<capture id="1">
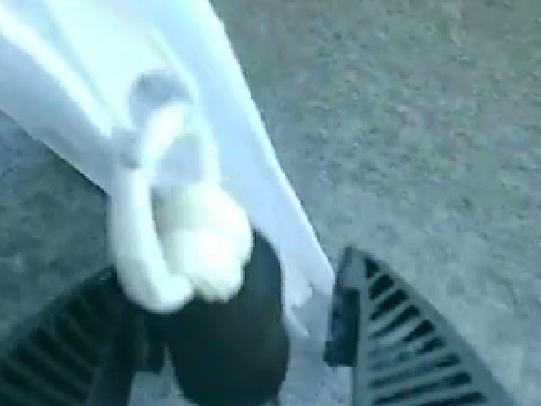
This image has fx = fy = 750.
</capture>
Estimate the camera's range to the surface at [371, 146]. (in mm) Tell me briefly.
Close to 313 millimeters.
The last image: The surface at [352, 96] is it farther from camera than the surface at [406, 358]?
yep
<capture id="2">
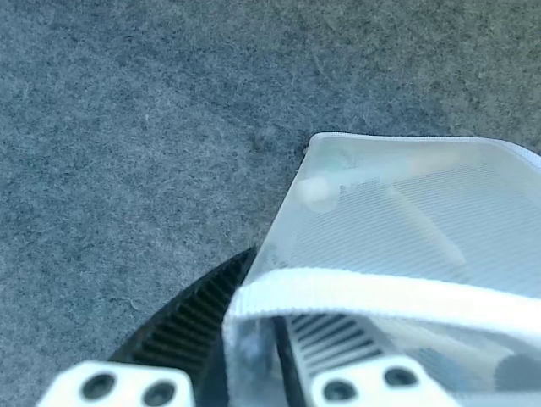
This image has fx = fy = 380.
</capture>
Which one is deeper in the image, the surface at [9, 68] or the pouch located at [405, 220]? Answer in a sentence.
The surface at [9, 68], it's more distant.
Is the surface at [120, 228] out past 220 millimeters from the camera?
yep
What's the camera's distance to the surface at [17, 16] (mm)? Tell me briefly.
Roughly 278 millimeters.
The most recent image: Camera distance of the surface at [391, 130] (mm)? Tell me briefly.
About 283 millimeters.
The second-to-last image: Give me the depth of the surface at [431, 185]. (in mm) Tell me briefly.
305 millimeters or so.
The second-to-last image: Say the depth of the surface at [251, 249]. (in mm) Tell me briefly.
Roughly 121 millimeters from the viewpoint.
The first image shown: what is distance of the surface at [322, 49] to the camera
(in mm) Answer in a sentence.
That's 348 millimeters.
